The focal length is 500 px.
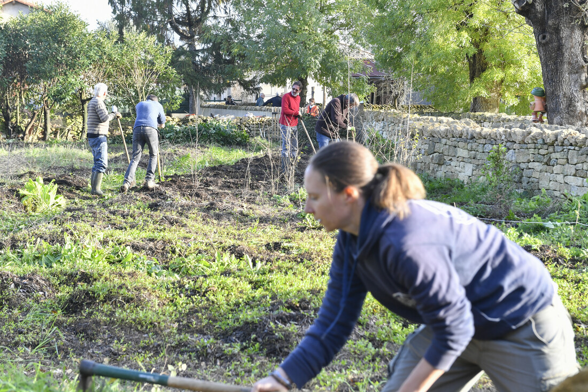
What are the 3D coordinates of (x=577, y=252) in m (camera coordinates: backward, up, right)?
(-5.30, -0.60, 3.01)

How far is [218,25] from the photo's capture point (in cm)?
2509

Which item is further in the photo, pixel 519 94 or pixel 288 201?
pixel 519 94

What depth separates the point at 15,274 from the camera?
181 inches

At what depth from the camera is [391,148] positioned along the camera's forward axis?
10.2m

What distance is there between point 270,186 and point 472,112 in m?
8.18

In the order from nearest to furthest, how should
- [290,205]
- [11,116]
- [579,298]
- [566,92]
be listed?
[579,298] < [290,205] < [566,92] < [11,116]

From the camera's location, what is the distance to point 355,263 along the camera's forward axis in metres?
1.81

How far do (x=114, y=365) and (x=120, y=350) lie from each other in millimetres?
235

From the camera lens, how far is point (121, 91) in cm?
1853

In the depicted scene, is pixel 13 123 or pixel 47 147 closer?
pixel 47 147

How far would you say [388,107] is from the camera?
15766 mm

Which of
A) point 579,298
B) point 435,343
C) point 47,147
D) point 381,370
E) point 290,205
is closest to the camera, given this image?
point 435,343

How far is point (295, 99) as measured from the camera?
10.7 metres

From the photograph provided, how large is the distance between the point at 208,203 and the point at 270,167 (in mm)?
3431

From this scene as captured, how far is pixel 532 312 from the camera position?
1779 mm

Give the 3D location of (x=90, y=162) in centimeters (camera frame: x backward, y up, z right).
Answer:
(-1230, 82, -501)

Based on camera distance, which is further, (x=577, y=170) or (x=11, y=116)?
(x=11, y=116)

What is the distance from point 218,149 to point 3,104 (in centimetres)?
858

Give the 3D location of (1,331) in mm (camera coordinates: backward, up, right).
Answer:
(-3748, -1020, -2194)

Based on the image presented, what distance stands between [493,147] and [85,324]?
6.68 meters

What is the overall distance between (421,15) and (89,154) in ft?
34.8

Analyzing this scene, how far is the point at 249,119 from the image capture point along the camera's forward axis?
17609 mm
